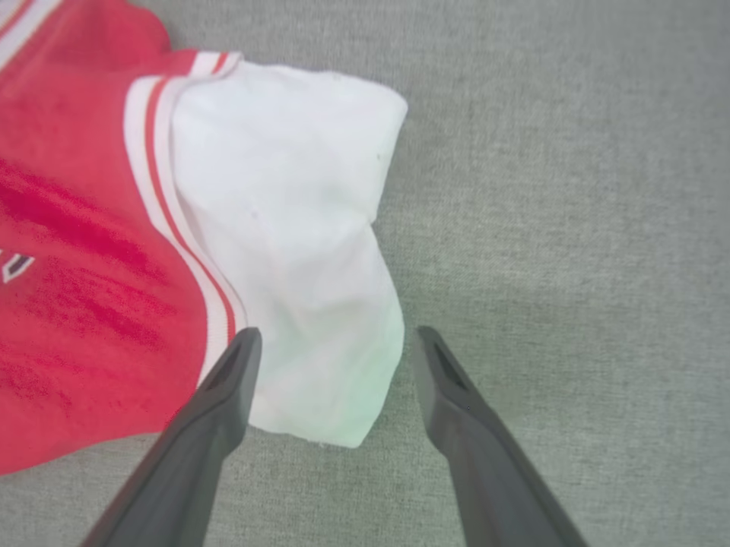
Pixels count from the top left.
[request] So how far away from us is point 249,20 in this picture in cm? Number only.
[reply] 14.9
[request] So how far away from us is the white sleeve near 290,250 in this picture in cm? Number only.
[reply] 11.1
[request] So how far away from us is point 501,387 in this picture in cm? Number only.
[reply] 14.6
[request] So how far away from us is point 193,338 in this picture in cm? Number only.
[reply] 12.8
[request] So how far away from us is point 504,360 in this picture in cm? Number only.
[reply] 14.7
